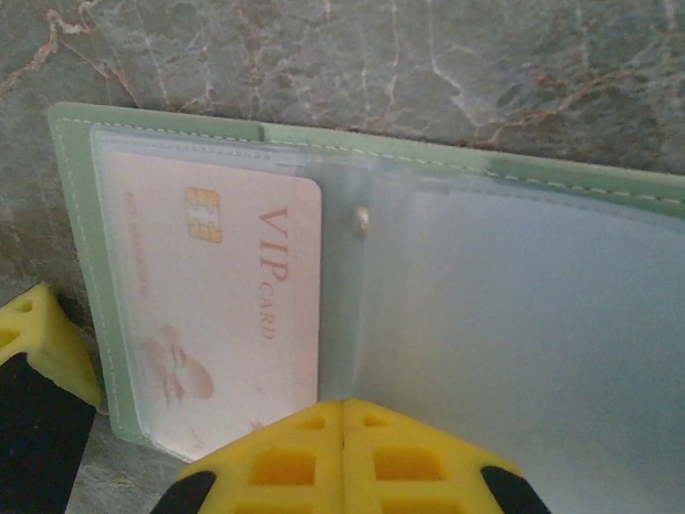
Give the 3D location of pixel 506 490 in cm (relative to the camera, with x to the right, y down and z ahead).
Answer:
(2.2, 3.1, 5.8)

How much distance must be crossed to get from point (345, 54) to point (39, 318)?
11.4 centimetres

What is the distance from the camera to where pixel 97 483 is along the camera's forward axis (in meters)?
0.181

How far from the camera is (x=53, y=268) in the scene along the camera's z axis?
0.141 meters

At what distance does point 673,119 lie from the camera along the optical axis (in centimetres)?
6.0

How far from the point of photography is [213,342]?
4.57 inches

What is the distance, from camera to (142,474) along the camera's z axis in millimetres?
161

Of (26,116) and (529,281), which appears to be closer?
(529,281)

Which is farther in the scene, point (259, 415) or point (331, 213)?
point (259, 415)

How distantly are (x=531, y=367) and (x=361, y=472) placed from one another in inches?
1.53

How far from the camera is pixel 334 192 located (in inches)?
3.42

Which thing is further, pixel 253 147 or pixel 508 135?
pixel 253 147

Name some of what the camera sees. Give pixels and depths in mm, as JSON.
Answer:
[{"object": "open card holder", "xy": [163, 126], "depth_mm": 101}, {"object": "pink card", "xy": [222, 305], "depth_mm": 110}]

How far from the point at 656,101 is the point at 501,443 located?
2.70 inches

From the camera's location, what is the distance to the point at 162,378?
0.132 m

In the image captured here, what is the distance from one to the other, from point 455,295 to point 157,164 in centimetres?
7.6

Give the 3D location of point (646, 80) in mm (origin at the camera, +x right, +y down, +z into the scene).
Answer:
(43, -25, 60)

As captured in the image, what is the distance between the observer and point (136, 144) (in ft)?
0.345
